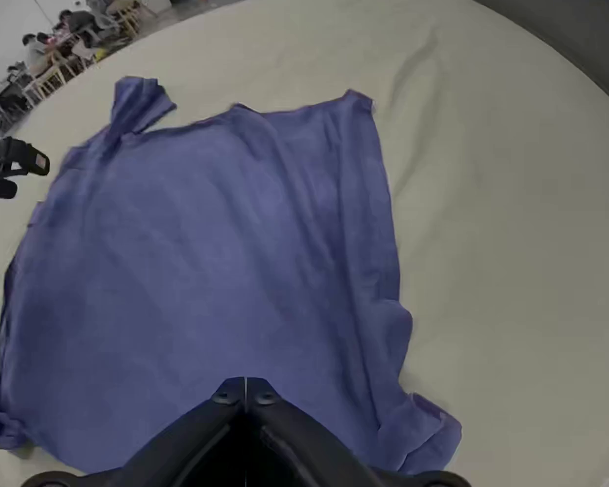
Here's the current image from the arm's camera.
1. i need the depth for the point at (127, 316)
It's 8.8 inches away.
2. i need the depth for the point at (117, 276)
It's 9.7 inches away.
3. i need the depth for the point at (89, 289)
It's 9.5 inches away.
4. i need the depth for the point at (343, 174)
It's 10.5 inches away.
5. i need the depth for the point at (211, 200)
It's 11.0 inches away.
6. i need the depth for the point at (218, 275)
It's 9.3 inches away.
